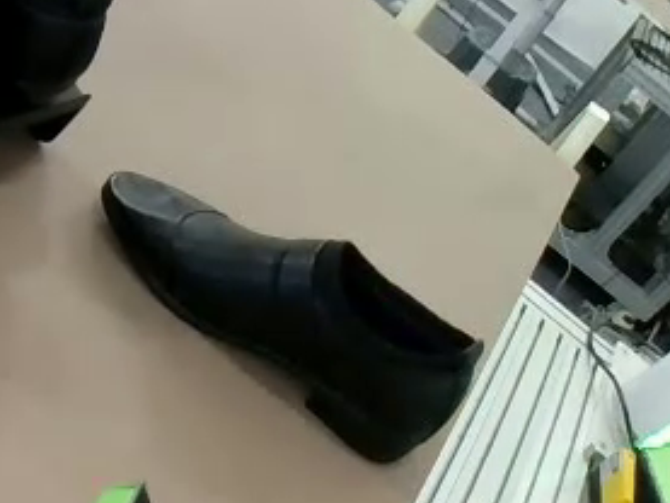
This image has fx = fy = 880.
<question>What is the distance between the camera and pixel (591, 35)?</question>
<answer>13.9 ft</answer>
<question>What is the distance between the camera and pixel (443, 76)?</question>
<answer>3.6 ft</answer>
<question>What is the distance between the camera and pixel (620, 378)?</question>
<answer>3.5 ft</answer>
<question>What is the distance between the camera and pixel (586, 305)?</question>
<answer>9.4 ft</answer>
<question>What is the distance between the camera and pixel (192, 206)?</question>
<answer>1.9 ft</answer>
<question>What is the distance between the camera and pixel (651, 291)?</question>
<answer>9.5 ft</answer>
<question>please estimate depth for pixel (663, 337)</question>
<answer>9.7 ft</answer>
